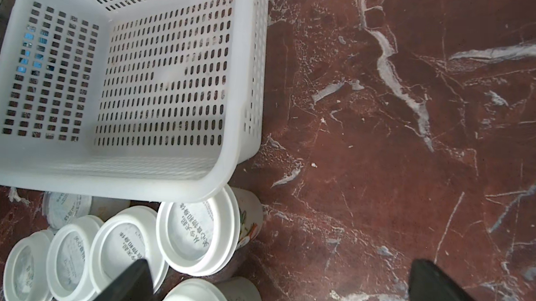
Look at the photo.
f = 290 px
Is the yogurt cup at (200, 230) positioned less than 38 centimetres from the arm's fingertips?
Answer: yep
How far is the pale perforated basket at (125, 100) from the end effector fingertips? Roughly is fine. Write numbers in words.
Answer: thirty-seven centimetres
